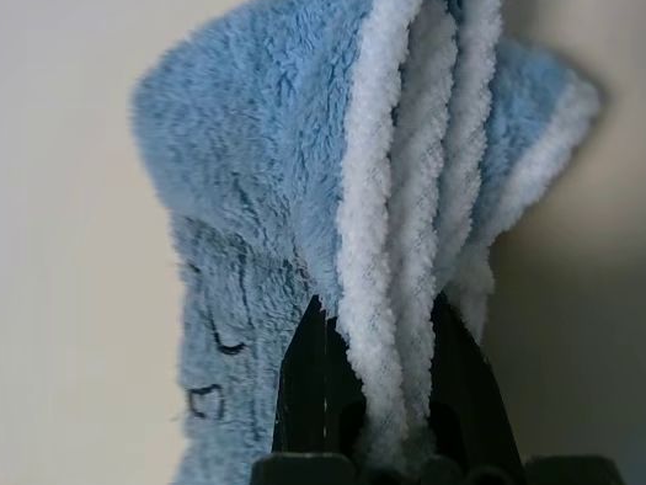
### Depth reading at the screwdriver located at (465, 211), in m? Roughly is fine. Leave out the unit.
not visible

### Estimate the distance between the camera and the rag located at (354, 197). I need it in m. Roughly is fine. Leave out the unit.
0.09

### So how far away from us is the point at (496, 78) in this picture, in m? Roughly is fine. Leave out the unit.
0.10

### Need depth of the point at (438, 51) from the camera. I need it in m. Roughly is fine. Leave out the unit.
0.10

